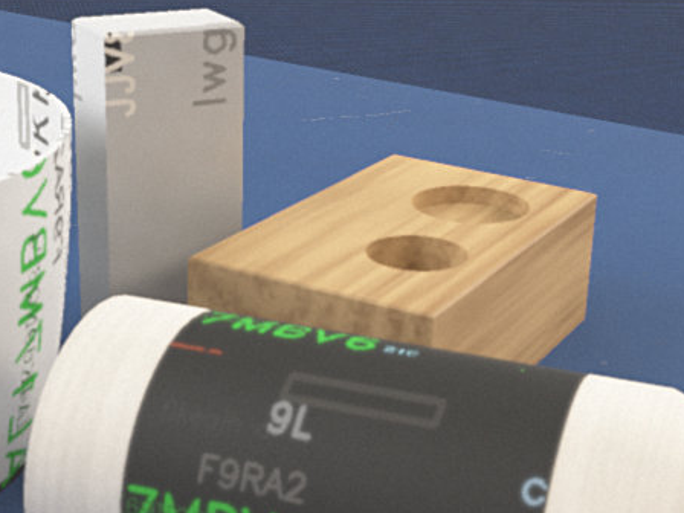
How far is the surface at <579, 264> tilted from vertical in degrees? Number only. 0
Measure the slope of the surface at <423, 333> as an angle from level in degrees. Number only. 90
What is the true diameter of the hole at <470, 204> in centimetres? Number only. 2.6
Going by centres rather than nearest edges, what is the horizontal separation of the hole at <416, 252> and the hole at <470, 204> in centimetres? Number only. 3.5
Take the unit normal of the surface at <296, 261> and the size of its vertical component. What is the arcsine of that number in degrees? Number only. 90
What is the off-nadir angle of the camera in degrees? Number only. 69
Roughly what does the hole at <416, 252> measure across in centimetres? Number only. 2.1
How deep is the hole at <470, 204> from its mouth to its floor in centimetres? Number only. 0.4
